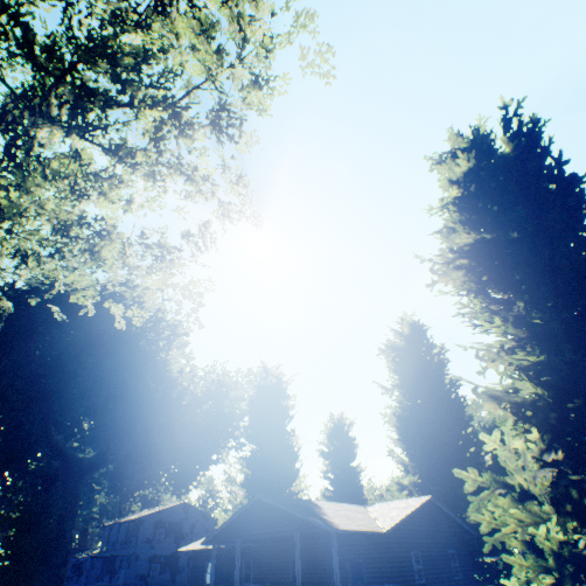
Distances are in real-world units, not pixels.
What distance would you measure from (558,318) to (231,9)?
9514 mm

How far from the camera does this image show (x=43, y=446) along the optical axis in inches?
1347

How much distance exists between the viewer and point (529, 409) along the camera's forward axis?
805 cm

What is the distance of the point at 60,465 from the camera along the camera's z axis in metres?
32.3

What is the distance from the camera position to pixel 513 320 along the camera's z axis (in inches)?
345

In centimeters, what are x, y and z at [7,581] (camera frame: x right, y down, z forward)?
(-1674, 1700, 2051)

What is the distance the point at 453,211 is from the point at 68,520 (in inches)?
1495

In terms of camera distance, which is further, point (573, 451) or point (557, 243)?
point (557, 243)

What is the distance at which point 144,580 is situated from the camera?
126ft

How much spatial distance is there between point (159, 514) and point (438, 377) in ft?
118

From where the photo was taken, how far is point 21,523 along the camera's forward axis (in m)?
23.0

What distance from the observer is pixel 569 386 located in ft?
26.5

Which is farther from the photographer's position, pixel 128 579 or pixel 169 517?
pixel 169 517

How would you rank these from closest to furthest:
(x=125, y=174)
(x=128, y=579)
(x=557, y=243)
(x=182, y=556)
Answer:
(x=557, y=243) → (x=125, y=174) → (x=128, y=579) → (x=182, y=556)

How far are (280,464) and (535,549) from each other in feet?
88.0

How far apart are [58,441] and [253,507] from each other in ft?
62.6

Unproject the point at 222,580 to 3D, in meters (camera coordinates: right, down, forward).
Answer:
(-5.56, 22.70, 27.57)

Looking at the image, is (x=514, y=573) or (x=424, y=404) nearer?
(x=514, y=573)

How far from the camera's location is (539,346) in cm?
813

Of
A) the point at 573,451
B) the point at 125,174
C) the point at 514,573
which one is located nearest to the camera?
the point at 514,573

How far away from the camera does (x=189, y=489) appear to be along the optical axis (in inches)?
1357

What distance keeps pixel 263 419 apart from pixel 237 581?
16.0 meters

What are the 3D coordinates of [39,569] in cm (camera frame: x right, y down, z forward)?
(-1595, 1740, 2205)
